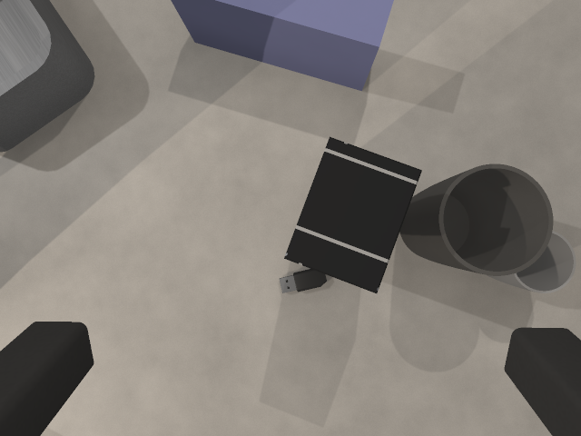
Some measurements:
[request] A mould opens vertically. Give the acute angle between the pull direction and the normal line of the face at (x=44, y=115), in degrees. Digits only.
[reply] 90
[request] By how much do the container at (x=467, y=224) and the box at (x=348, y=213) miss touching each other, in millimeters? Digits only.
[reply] 24
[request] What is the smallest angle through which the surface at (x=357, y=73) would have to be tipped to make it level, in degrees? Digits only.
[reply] 90
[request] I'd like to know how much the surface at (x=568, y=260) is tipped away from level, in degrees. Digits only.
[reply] 88
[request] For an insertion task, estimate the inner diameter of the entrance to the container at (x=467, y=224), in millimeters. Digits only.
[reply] 57
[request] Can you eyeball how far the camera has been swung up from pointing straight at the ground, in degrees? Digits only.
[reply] 3
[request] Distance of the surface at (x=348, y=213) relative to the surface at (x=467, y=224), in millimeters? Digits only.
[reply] 173
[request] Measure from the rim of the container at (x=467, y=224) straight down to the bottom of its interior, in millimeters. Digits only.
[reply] 95
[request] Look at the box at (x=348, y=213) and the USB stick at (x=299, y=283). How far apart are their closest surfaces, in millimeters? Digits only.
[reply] 7
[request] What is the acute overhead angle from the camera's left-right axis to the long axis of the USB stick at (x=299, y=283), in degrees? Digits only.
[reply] 13
